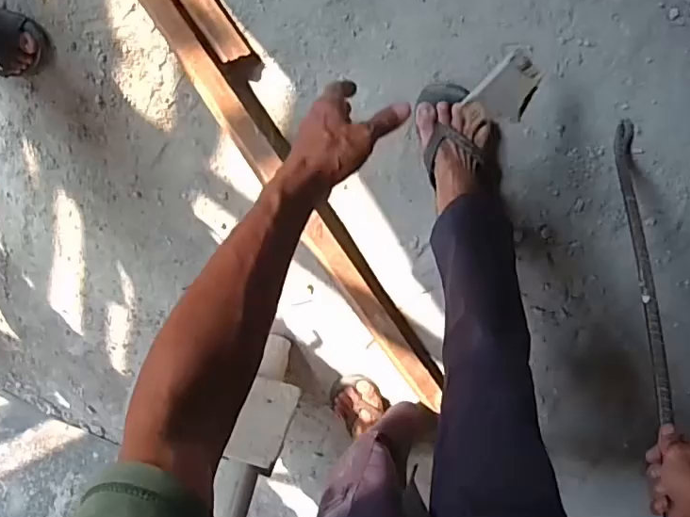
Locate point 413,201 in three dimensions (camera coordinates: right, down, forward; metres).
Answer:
(0.114, -0.094, 0.954)

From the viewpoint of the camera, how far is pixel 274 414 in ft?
3.37

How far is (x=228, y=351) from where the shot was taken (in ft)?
1.26

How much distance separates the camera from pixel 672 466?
0.47 meters

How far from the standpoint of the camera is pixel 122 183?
1.02 m

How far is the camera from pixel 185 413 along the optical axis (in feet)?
1.13

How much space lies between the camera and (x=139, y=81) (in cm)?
89.8

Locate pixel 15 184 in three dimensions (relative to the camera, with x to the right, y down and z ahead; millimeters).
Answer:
(-690, -140, 1069)

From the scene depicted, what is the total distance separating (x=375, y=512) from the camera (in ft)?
2.04

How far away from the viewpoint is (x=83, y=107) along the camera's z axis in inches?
37.18

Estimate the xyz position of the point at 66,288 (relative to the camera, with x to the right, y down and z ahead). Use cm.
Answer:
(-62.7, 7.8, 120.8)

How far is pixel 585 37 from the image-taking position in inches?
29.95
